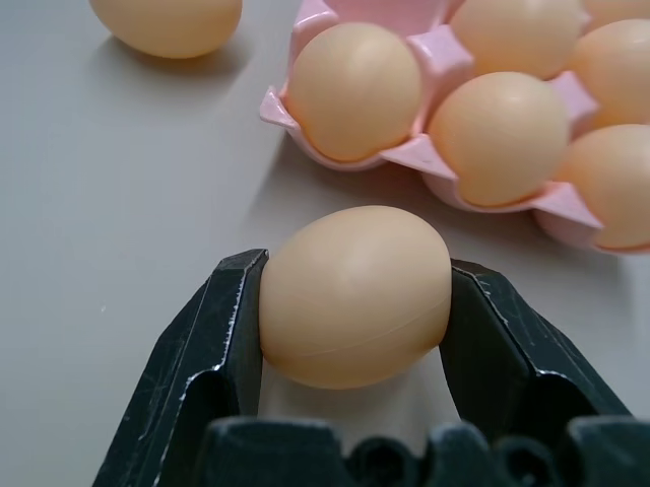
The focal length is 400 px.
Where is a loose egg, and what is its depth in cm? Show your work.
Position in the image: (356, 294)
Edge pixels: (260, 297), (450, 297)
Size in pixels = 450 − 260 = 190 px
Actual size ≈ 3.9 cm
Distance = focal length × actual size / size in pixels = 400 × 3.9 / 190 = 8.2 cm
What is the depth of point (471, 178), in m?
0.111
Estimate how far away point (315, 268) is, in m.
0.078
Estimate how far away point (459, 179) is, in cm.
11.2
